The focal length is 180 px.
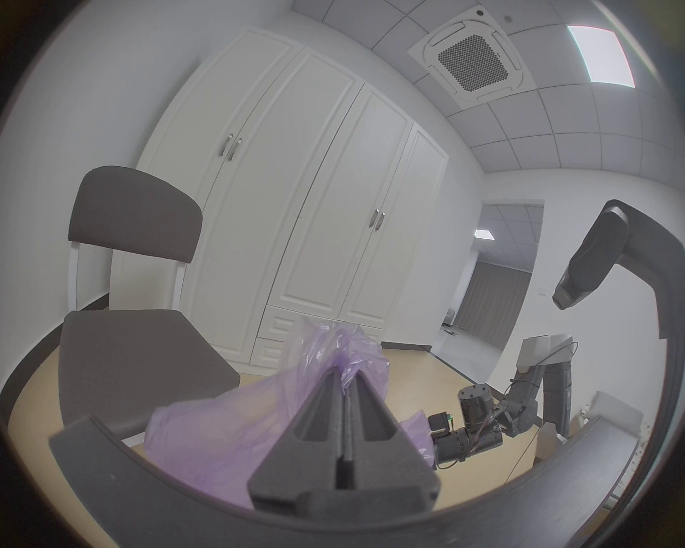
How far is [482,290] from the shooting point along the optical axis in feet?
16.88

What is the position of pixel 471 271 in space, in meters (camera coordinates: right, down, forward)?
(4.547, -0.131, 5.676)

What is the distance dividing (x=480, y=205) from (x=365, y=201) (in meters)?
2.52

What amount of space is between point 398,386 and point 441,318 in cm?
147.8

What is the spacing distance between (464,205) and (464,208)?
0.05m

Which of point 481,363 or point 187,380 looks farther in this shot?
point 481,363

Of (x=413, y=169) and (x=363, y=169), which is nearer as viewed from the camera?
(x=363, y=169)

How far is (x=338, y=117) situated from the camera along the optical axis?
2.489 ft

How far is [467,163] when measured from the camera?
78.93 inches

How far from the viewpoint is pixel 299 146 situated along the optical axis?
73.1 cm

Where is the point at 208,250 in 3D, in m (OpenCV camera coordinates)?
(-0.572, -0.103, 0.684)

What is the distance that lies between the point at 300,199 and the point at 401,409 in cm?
140.8

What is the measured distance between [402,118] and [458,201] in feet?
5.28

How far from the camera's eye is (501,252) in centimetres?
466.5

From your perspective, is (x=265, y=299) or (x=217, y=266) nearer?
(x=217, y=266)

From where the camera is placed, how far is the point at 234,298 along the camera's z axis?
0.78 meters

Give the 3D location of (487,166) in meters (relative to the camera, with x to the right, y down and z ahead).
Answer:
(2.220, -1.662, 2.099)

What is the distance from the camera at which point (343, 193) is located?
0.87 m

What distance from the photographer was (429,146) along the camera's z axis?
1.02 meters

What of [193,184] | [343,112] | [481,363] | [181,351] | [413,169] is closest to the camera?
[181,351]

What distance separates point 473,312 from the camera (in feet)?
16.75

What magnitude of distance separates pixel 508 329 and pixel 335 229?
655.6 cm

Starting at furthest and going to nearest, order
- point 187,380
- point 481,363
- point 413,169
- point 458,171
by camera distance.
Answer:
point 481,363
point 458,171
point 413,169
point 187,380
